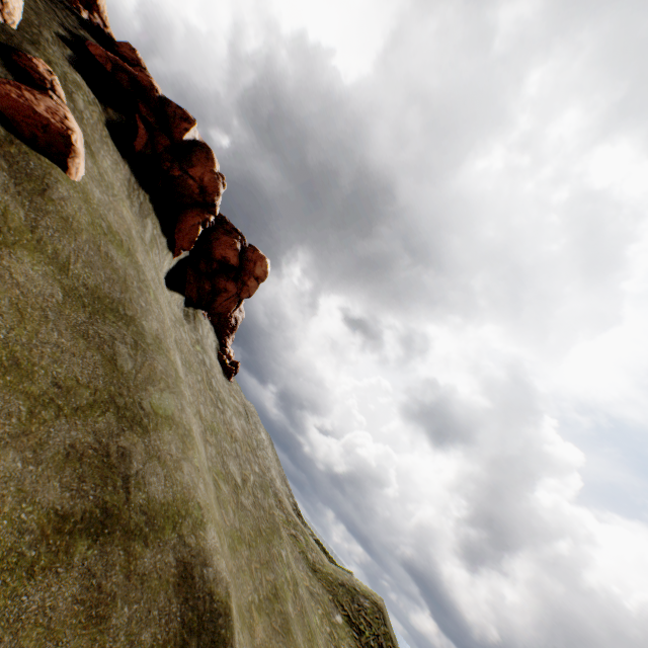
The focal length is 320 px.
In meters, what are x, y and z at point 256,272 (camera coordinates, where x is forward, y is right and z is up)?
(31.48, -6.54, 4.97)

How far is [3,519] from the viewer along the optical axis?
627 cm

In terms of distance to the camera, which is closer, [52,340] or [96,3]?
[52,340]

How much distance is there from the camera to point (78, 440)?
847 centimetres

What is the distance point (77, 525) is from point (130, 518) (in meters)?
1.45

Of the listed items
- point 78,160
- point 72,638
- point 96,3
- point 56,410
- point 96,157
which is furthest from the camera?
point 96,3

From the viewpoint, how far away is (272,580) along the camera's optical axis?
19.1 m

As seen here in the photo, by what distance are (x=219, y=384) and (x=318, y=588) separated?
23.9m

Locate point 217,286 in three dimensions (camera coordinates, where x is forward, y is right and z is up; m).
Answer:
(29.42, -9.70, 3.45)

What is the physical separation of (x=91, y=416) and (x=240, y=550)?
12.4 metres

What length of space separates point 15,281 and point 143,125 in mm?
14478

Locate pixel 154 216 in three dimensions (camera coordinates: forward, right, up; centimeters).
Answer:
(1886, -987, 628)

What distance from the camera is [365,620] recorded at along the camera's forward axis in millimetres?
33750

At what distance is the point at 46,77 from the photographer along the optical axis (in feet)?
37.4

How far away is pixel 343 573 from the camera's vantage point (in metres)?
40.5

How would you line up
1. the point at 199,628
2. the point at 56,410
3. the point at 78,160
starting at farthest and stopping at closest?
the point at 78,160 > the point at 199,628 > the point at 56,410

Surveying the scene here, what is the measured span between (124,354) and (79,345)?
1.75 metres

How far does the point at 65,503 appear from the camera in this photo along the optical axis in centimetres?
752

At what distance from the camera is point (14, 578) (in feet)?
19.9

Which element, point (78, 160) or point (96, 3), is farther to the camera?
point (96, 3)

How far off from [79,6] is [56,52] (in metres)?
11.0

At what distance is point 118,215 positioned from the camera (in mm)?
14023

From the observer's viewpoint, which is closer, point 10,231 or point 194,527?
point 10,231
